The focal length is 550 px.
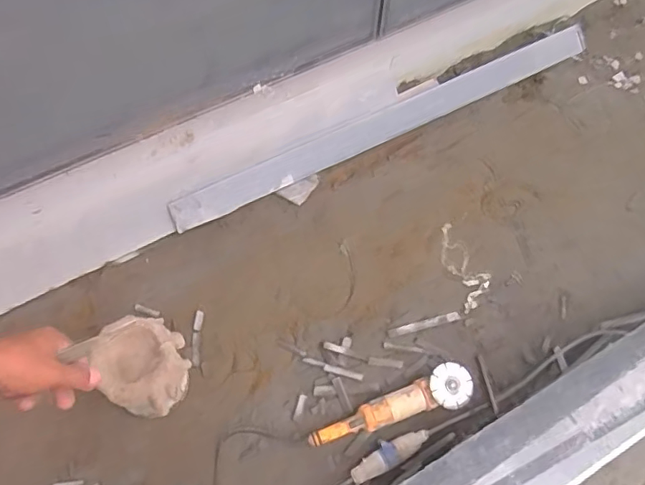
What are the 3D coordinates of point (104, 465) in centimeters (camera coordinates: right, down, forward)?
(-49.3, 50.2, 124.0)

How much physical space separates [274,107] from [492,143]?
0.705m

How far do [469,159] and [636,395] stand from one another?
0.840 m

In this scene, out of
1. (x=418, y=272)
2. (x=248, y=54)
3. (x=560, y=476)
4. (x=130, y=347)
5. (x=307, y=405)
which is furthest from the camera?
(x=248, y=54)

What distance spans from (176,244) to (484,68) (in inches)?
44.74

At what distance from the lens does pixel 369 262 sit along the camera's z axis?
1520mm

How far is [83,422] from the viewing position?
4.146ft

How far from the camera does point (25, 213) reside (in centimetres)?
135.1

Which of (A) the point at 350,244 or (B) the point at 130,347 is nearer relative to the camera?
(B) the point at 130,347

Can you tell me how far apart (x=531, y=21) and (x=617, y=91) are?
381 mm

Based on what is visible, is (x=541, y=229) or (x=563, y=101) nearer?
(x=541, y=229)

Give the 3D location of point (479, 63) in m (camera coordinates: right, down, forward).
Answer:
(0.542, -0.619, 1.901)

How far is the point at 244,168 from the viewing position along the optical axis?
1541 millimetres

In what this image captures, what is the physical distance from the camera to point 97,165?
4.608 ft

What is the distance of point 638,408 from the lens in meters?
1.104

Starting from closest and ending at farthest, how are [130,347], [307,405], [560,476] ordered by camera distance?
[560,476]
[130,347]
[307,405]

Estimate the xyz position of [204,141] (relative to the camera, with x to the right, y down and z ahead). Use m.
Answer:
(-0.320, -0.273, 1.490)

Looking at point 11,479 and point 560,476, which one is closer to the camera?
point 560,476

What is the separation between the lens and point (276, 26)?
5.299ft

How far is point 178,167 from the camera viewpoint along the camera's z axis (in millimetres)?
1466

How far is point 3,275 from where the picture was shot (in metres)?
1.369

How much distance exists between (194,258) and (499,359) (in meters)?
0.836

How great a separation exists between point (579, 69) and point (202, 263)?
4.747 ft
